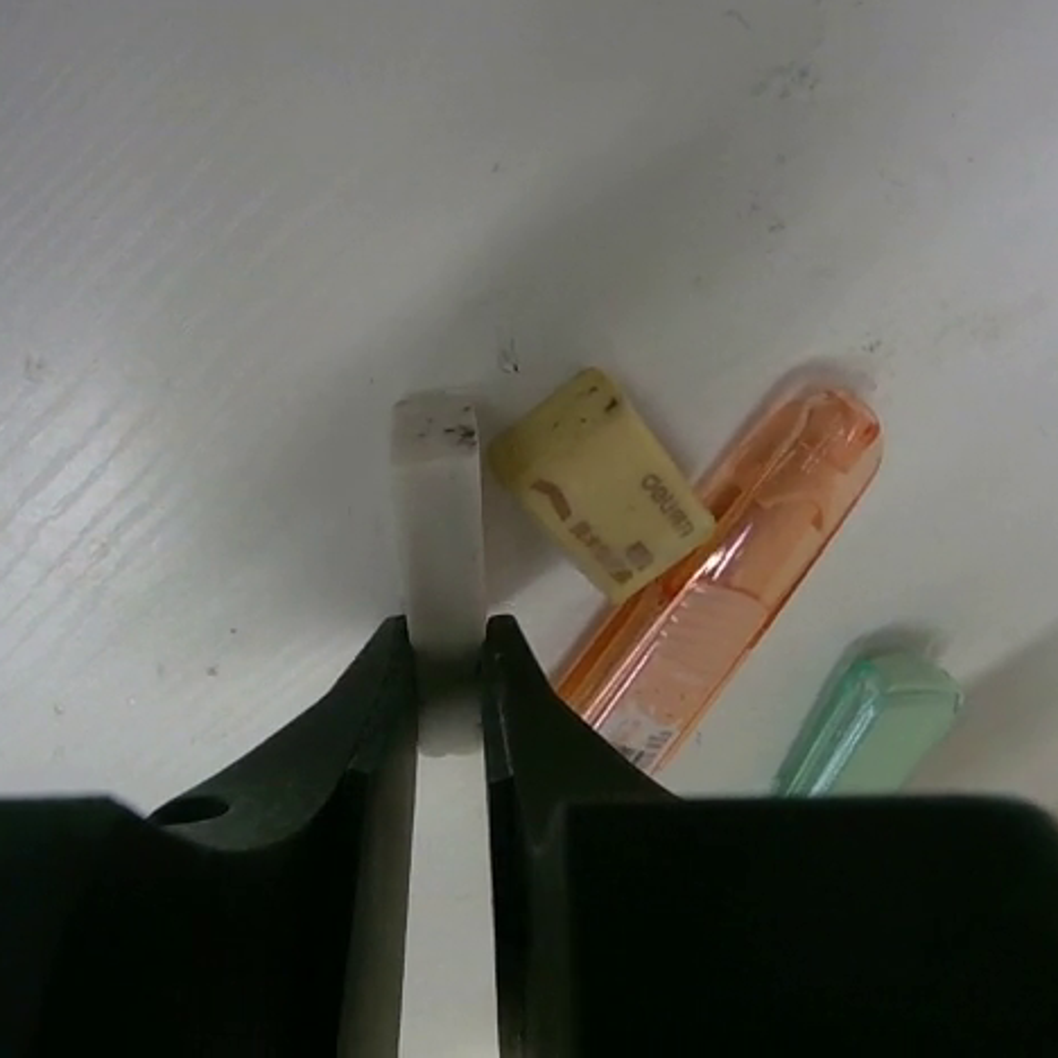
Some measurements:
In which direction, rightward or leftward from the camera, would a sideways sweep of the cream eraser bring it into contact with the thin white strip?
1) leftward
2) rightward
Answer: 1
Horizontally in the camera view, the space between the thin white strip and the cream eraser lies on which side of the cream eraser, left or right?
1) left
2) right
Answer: 1
